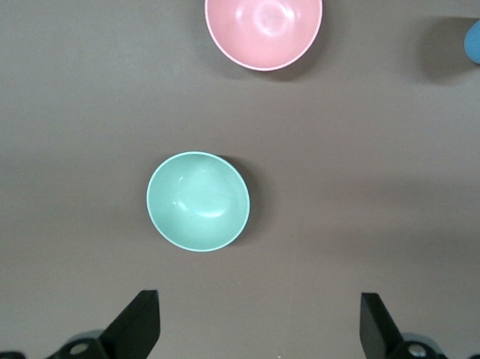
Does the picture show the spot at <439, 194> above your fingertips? yes
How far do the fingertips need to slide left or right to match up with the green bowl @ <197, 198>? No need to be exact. left by 11 cm
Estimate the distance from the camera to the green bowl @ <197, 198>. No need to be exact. 49 cm
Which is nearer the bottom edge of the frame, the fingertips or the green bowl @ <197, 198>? the fingertips
